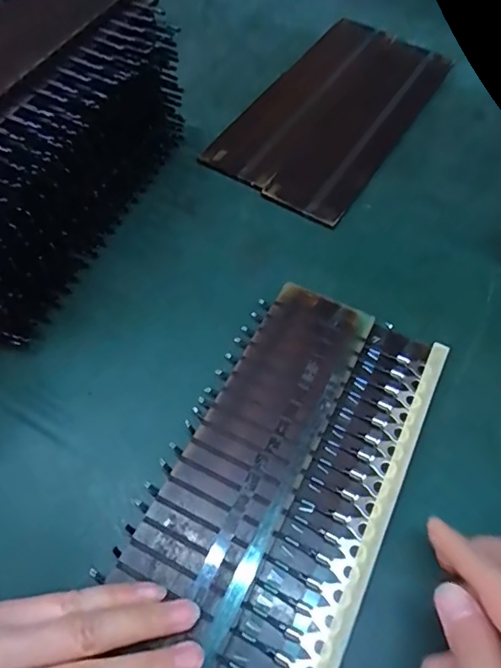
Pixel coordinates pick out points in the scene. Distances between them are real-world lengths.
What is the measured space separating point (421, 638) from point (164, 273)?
262mm

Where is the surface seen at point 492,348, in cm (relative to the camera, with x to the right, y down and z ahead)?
(15.9, 1.0, 33.6)

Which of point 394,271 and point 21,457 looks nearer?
point 21,457

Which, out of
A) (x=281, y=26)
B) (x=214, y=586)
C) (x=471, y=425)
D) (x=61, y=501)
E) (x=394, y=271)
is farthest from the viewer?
(x=281, y=26)

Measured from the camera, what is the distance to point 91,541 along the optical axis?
0.867 ft

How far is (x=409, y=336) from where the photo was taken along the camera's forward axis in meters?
0.337

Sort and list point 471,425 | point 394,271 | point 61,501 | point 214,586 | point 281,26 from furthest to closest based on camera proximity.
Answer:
point 281,26
point 394,271
point 471,425
point 61,501
point 214,586

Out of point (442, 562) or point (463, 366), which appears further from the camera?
point (463, 366)

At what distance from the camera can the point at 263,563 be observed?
25.5cm

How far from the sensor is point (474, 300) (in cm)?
35.5

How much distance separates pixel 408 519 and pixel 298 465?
0.065m

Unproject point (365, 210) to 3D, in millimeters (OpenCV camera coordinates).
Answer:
(90, -96, 399)

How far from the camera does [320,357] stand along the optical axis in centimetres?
31.8

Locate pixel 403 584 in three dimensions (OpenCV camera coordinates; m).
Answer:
(0.077, 0.127, 0.259)

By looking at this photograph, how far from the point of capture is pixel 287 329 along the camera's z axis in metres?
0.328

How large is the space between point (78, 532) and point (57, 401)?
7.9 cm

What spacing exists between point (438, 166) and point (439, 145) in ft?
0.095

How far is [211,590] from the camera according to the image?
0.247 meters

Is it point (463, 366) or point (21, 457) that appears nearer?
point (21, 457)

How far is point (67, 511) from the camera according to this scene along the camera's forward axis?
10.88 inches

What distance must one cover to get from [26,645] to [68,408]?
129mm

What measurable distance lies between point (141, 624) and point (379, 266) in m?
0.266

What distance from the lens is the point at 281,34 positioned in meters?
0.544
